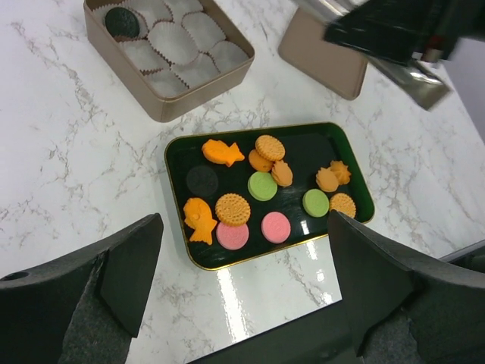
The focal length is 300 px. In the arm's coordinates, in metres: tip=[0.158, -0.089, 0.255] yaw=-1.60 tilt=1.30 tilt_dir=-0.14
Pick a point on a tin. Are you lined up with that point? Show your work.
Tin: pixel (163, 106)
Where the gripper would land if lowered straight down: (174, 271)
Error right in the image ≈ -0.039 m
Error up in the image ≈ 0.203 m
Image right, in the arm's axes = (cos(yaw), sin(yaw)) = (cos(-1.60), sin(-1.60)) = (-0.029, -1.000)
Image up, in the arm's axes = (-sin(yaw), cos(yaw)) = (1.000, -0.029)
Move = error right × image right + error up × image up = -0.039 × (-0.029, -1.000) + 0.203 × (1.000, -0.029) = (0.204, 0.033) m
Target = tip + move = (0.158, -0.089) + (0.204, 0.033) = (0.362, -0.056) m
Distance to move = √(0.204² + 0.033²) = 0.207 m
Lined up (within 0.02 m)? 0.207 ≥ 0.02, so no
